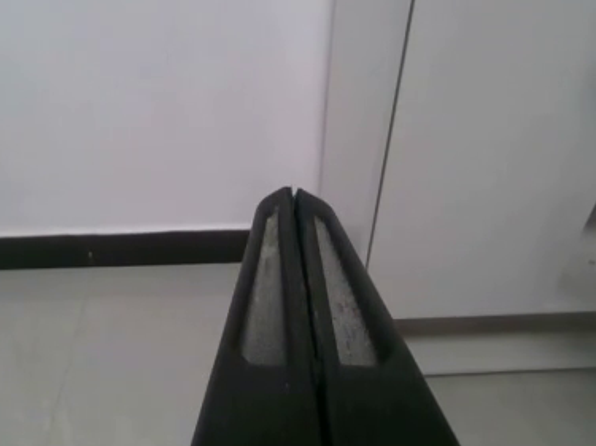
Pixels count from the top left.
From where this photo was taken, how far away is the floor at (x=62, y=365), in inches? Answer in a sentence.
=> The floor at (x=62, y=365) appears at a camera distance of 26.3 in.
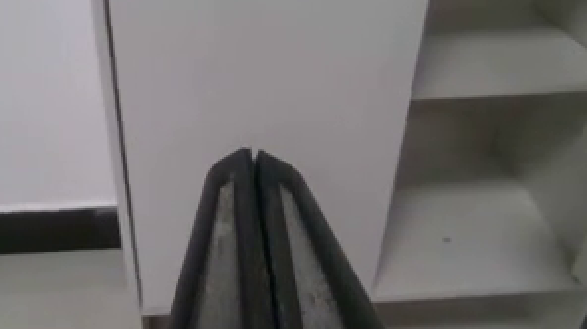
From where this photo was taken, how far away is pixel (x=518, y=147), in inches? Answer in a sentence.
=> Pixel (x=518, y=147) appears at a camera distance of 31.2 in.
